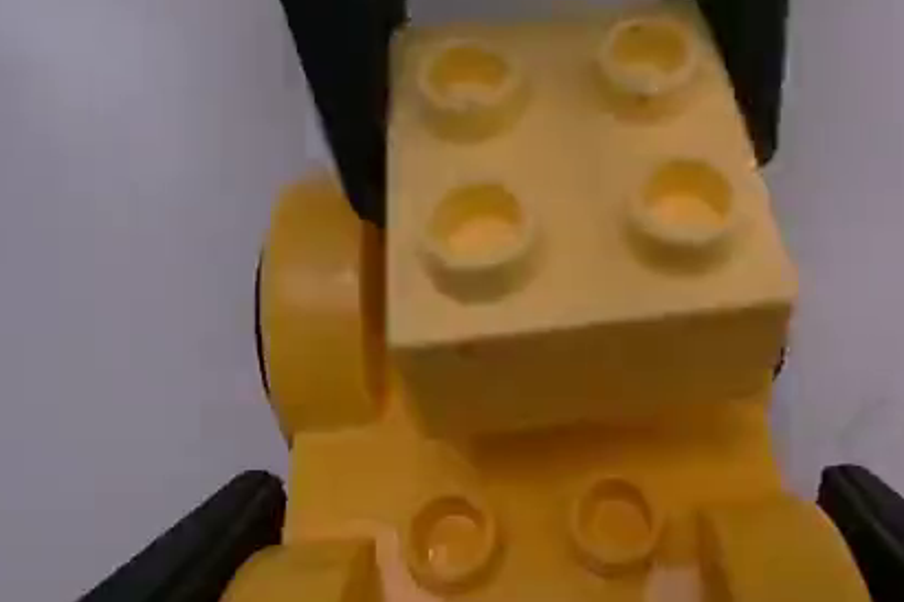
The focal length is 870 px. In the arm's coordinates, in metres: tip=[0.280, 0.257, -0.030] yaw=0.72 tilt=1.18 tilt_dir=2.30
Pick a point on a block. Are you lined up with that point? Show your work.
Block: pixel (586, 216)
Where the gripper would land if lowered straight down: (561, 519)
Gap right in the picture: about 0.004 m
Gap up in the picture: about 0.009 m
Picture right, in the arm's axes = (cos(yaw), sin(yaw)) = (cos(0.72), sin(0.72)) = (0.752, 0.659)
Picture up, in the arm's axes = (-sin(yaw), cos(yaw)) = (-0.659, 0.752)
Move = gap right * picture right + gap up * picture up = 0.004 * (0.752, 0.659) + 0.009 * (-0.659, 0.752) = (-0.003, 0.009) m
New position = tip + move = (0.280, 0.257) + (-0.003, 0.009) = (0.277, 0.266) m
Distance to move = sqrt((-0.003)^2 + 0.009^2) = 0.009 m
Lined up (within 0.02 m)? 0.009 < 0.02, so yes
